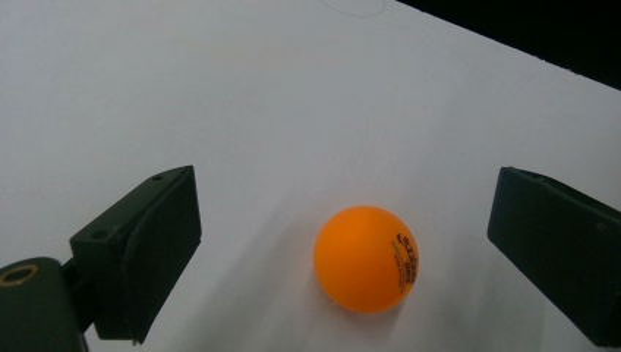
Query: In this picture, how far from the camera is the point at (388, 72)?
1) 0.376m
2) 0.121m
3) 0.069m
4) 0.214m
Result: 4
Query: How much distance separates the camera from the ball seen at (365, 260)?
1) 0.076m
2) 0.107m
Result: 2
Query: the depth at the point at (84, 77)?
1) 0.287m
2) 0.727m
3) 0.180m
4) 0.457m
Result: 3
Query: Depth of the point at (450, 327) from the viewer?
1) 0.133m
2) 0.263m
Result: 1
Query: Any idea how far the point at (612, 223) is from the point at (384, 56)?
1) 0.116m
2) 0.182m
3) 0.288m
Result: 2
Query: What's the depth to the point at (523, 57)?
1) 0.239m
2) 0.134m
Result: 1
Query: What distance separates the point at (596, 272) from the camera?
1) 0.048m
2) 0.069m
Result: 2
